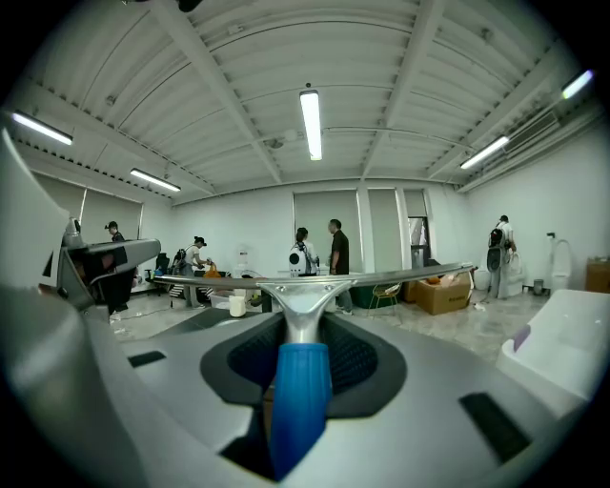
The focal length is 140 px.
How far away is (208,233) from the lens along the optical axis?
11.407 feet

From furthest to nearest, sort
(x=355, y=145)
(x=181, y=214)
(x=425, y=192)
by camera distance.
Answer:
(x=181, y=214)
(x=425, y=192)
(x=355, y=145)

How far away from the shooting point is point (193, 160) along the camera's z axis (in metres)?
2.075

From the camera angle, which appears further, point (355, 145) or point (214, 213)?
point (214, 213)

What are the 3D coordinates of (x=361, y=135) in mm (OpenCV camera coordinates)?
(903, -1694, 1902)

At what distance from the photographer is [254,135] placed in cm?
170.8

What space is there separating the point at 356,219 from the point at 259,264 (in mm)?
2488

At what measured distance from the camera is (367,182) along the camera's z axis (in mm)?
3122

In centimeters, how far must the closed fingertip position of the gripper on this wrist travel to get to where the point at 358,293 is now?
269.6

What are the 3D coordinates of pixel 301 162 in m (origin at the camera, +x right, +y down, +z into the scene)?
(-0.067, -1.610, 2.695)

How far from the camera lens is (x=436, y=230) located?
2.773m

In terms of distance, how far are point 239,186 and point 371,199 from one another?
10.586ft

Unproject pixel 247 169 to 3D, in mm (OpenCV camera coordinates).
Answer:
(-1234, -1563, 2776)

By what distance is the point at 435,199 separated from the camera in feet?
9.237

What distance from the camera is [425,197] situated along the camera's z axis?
296.8cm

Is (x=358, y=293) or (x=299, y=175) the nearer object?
(x=358, y=293)

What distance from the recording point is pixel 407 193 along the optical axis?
10.179ft

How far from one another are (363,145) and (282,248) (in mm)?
2627

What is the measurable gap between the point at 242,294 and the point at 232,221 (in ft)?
6.001

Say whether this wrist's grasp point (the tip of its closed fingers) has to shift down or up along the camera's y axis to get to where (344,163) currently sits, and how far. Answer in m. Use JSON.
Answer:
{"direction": "up", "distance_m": 1.691}

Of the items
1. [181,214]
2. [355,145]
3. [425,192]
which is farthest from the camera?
[181,214]

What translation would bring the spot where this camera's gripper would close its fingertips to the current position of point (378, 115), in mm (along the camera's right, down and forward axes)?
(1020, -1786, 1359)

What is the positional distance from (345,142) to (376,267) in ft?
8.518

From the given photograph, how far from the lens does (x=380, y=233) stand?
10.096 ft

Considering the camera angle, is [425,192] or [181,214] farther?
[181,214]

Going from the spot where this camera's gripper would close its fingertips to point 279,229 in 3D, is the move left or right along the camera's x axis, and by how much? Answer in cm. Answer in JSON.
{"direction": "left", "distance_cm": 57.6}

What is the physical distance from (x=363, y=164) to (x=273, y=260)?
2.891 meters
